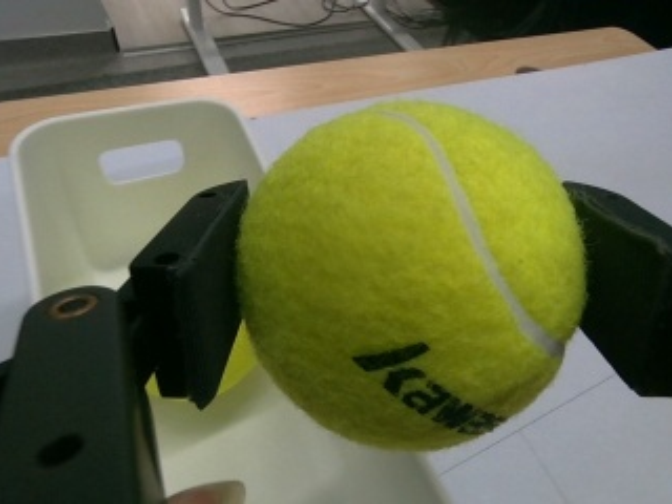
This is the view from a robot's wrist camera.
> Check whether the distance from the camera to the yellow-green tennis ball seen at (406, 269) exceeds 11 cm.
nope
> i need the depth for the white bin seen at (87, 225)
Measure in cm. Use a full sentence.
The camera is separated from the white bin seen at (87, 225) by 26 cm.
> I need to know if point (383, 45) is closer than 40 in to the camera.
nope
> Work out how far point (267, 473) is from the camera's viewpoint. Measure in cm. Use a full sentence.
The estimated depth of point (267, 473) from the camera is 22 cm.
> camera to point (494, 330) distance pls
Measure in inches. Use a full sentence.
The z-distance from the camera to point (494, 330) is 3 in.
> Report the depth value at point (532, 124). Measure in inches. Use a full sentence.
Point (532, 124) is at a depth of 17 in.
